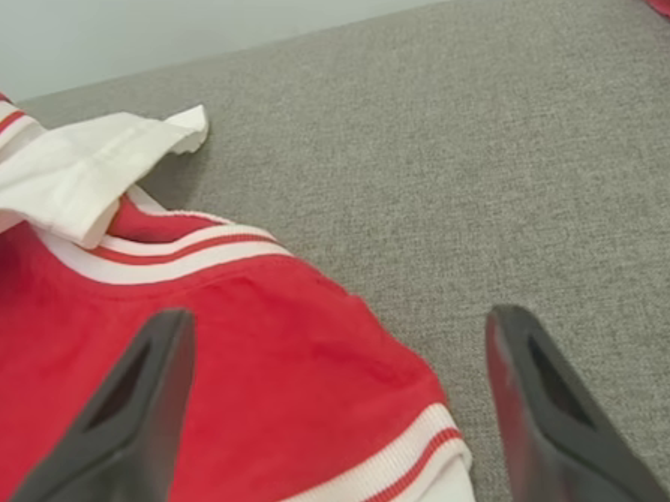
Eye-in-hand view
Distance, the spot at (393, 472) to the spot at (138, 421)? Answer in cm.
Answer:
about 8.4 centimeters
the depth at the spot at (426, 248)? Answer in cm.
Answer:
about 21.4 centimeters
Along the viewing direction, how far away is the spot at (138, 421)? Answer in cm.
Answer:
about 8.3 centimeters
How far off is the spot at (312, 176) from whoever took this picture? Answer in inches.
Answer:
about 10.1 inches
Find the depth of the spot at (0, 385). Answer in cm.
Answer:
about 21.3 centimeters
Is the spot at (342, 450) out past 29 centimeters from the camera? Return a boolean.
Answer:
false
